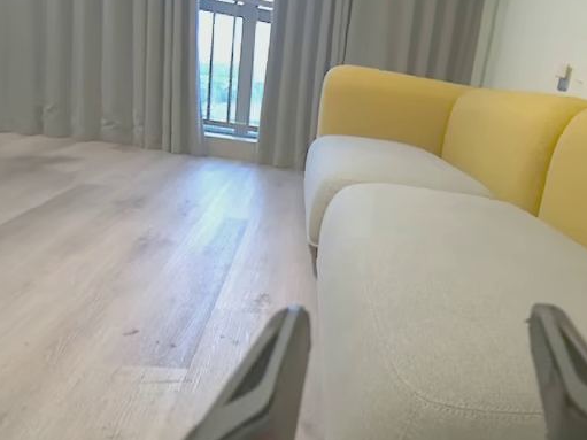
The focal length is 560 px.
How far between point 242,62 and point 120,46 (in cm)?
67.9

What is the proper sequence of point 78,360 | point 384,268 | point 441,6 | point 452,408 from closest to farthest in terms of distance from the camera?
1. point 452,408
2. point 384,268
3. point 78,360
4. point 441,6

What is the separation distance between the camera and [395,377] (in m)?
0.566

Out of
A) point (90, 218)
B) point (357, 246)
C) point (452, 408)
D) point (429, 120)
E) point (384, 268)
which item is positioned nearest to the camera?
point (452, 408)

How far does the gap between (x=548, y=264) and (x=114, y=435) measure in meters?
0.777

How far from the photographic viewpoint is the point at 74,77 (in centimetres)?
358.9

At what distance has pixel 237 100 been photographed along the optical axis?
147.96 inches

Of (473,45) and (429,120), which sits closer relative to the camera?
(429,120)

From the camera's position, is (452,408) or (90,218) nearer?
(452,408)

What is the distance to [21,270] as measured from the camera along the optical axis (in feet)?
5.331

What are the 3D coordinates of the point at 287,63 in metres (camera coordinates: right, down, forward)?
(-0.015, -0.924, 3.533)

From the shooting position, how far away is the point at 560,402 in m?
0.077

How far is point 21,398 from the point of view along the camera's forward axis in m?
1.061

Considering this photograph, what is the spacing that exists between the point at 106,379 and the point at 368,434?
0.722 metres

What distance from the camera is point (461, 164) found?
7.682 feet

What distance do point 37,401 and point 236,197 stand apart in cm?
174.0

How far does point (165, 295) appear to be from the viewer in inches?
60.71

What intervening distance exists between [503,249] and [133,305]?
36.54 inches

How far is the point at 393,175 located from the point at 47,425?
1.120 metres

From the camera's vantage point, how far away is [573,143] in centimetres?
139.8

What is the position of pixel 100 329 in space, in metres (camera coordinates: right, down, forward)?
(-0.417, 0.245, 1.333)

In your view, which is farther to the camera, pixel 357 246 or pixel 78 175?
pixel 78 175

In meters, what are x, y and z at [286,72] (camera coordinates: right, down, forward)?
(-0.023, -0.873, 3.544)
